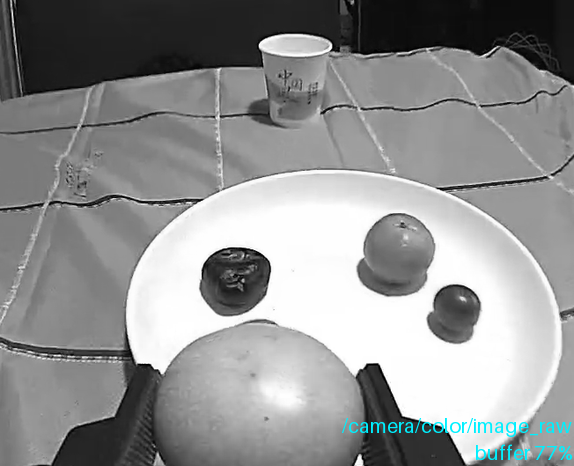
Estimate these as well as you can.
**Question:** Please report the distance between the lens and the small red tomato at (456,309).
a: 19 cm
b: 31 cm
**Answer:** b

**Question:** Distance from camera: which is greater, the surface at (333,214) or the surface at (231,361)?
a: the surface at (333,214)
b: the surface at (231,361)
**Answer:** a

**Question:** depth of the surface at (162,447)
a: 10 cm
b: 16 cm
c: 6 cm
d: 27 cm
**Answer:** a

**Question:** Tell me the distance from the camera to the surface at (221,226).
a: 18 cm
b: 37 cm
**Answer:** b

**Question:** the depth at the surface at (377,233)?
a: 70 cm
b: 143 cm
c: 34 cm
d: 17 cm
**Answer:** c

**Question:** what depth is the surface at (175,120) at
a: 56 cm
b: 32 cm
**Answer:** a

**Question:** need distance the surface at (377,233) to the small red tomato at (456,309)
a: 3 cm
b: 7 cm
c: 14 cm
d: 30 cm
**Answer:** b

